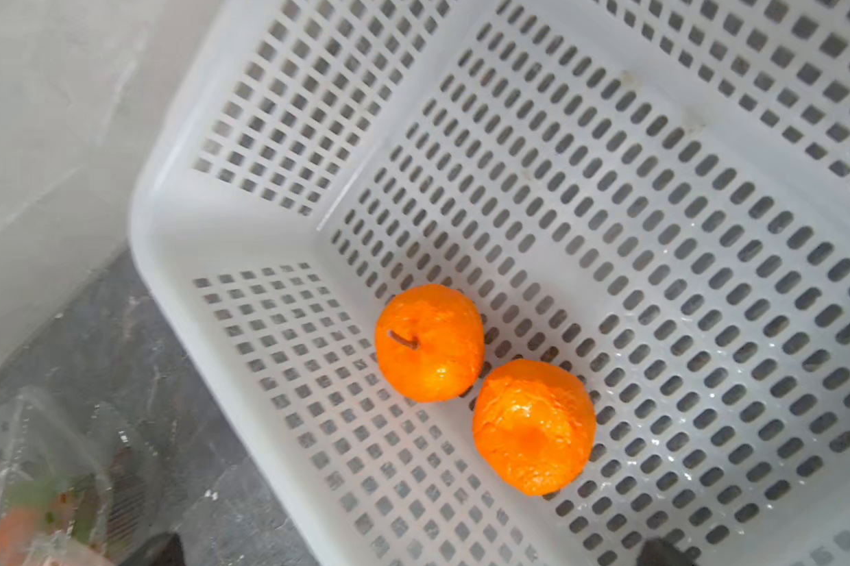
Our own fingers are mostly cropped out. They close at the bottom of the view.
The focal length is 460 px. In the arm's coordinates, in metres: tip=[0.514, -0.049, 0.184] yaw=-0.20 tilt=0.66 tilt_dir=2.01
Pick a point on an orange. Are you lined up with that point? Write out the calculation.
Orange: at (532, 424)
Going straight down, the gripper lands at: (534, 430)
Gap right in the image ≈ -0.001 m
Gap up in the image ≈ 0.003 m
Image right, in the arm's axes = (cos(yaw), sin(yaw)) = (cos(-0.20), sin(-0.20)) = (0.980, -0.199)
Image up, in the arm's axes = (-sin(yaw), cos(yaw)) = (0.199, 0.980)
Move = gap right · image right + gap up · image up = -0.001 · (0.980, -0.199) + 0.003 · (0.199, 0.980) = (0.000, 0.003) m
Goal = tip + move = (0.514, -0.049) + (0.000, 0.003) = (0.514, -0.046) m
Distance to move = √(0.000² + 0.003²) = 0.003 m
Lined up (within 0.02 m)? 0.003 < 0.02, so yes
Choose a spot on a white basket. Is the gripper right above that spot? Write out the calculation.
White basket: at (715, 121)
Going straight down, the gripper lands at: (534, 430)
Gap right in the image ≈ 0.077 m
Gap up in the image ≈ 0.133 m
Image right, in the arm's axes = (cos(yaw), sin(yaw)) = (cos(-0.20), sin(-0.20)) = (0.980, -0.199)
Image up, in the arm's axes = (-sin(yaw), cos(yaw)) = (0.199, 0.980)
Move = gap right · image right + gap up · image up = 0.077 · (0.980, -0.199) + 0.133 · (0.199, 0.980) = (0.102, 0.115) m
Goal = tip + move = (0.514, -0.049) + (0.102, 0.115) = (0.616, 0.066) m
Distance to move = √(0.102² + 0.115²) = 0.154 m
Lined up (within 0.02 m)? 0.154 ≥ 0.02, so no
